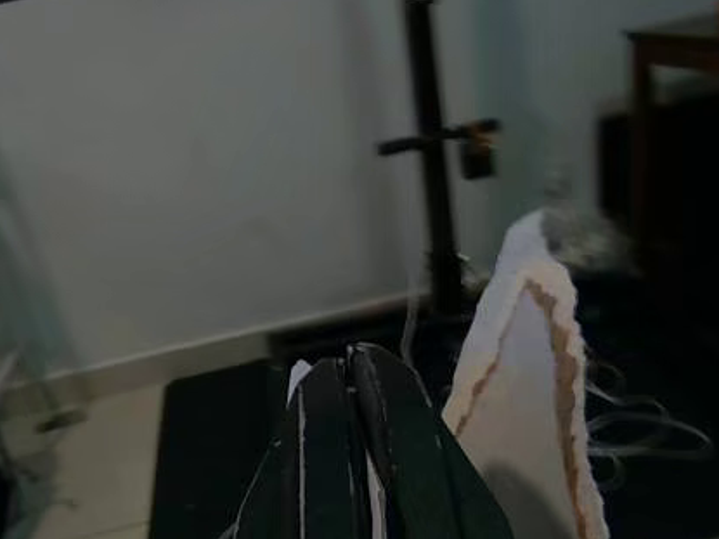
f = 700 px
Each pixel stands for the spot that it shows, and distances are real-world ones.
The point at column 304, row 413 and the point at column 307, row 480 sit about 11 mm from each other.
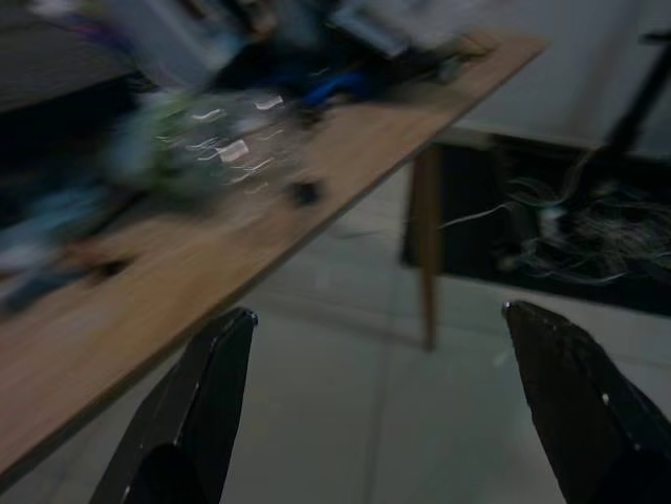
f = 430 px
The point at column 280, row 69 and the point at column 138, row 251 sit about 220 mm from each other.
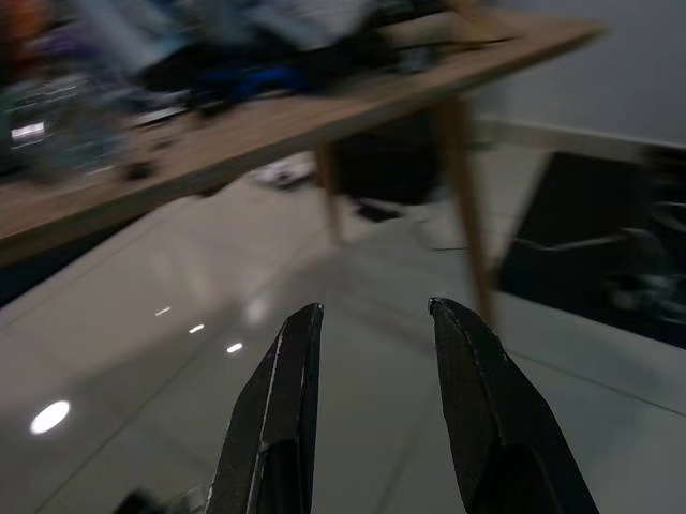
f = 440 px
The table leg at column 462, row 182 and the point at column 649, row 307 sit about 689 mm from each other.
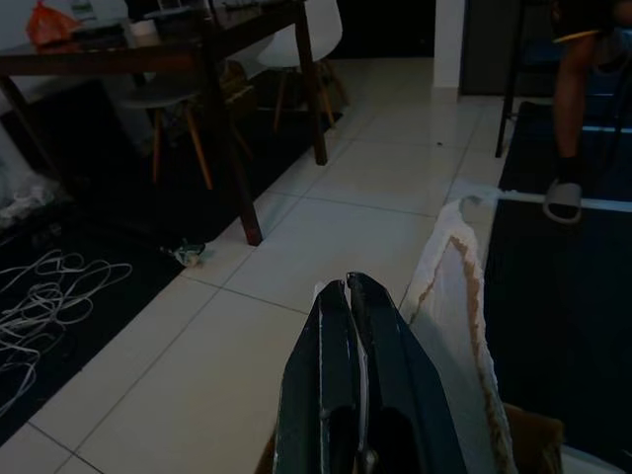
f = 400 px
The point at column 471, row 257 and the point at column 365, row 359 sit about 67 mm from each other.
